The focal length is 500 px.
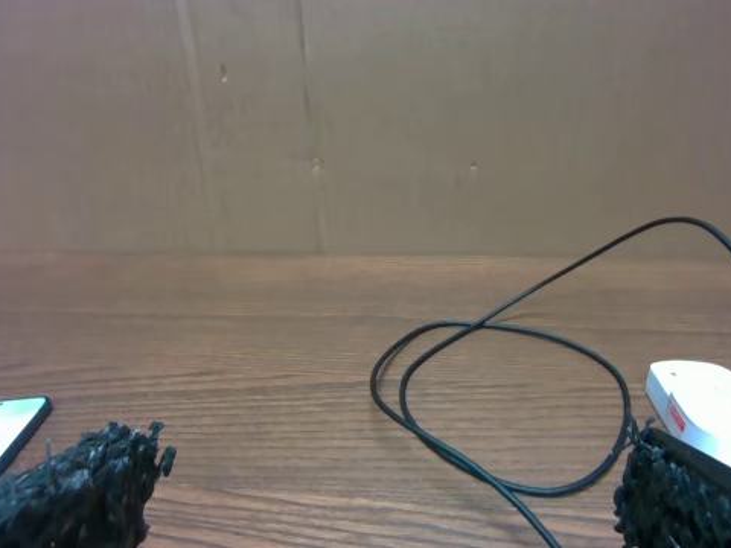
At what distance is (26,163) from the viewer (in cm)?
64.8

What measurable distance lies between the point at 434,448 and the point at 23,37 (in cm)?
63.2

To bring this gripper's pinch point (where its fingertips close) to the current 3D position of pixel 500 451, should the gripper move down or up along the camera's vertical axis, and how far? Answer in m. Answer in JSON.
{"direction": "down", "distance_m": 0.085}

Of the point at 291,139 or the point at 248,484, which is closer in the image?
the point at 248,484

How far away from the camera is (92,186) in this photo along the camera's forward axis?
2.127 feet

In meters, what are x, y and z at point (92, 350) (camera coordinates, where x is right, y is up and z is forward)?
(-0.252, -0.071, 0.470)

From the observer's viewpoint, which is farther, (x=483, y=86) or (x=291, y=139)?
(x=291, y=139)

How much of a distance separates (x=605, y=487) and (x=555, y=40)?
0.422 meters

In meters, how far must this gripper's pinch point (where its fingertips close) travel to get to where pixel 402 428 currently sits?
0.273

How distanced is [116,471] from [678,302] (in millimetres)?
531

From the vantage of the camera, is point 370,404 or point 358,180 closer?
point 370,404

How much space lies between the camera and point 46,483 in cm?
6.9

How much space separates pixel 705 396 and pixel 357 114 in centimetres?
42.8

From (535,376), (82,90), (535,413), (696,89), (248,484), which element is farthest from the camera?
(82,90)

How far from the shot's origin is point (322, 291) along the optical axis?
54.6 cm

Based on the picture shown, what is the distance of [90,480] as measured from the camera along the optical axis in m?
0.077

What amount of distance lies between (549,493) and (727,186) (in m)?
0.437

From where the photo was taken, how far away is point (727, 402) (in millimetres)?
282

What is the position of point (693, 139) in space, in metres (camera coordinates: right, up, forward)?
(0.355, 0.146, 0.509)

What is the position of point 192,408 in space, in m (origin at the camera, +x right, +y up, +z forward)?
(-0.133, -0.104, 0.389)

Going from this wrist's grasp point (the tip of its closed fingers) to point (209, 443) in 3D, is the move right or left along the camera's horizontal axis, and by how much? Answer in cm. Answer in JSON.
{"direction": "left", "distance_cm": 11.5}

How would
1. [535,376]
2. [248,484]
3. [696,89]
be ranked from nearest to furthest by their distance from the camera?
1. [248,484]
2. [535,376]
3. [696,89]

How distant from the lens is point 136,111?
596 millimetres

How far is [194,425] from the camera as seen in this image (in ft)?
1.219

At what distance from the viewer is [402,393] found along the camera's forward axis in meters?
0.385

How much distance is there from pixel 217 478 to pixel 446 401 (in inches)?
6.72

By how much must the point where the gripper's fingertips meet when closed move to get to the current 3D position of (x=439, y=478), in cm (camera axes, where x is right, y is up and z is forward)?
(4.2, -9.6, 21.8)
